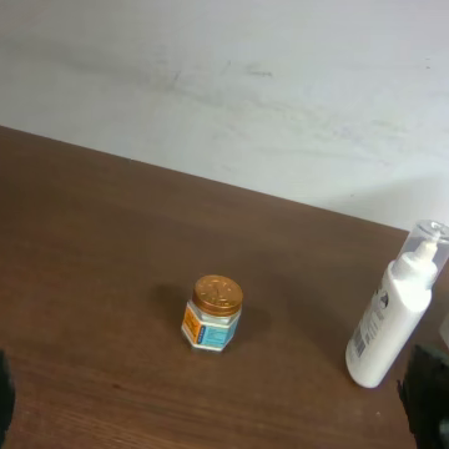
[request] If this image is rotated 90 degrees clockwise, would the white bottle at (400, 299) end up below or above the gripper?
[reply] Below.
[request] In a per-half count of items, which half's total, left or right, does the white bottle at (400, 299) not add to?
[reply] Left.
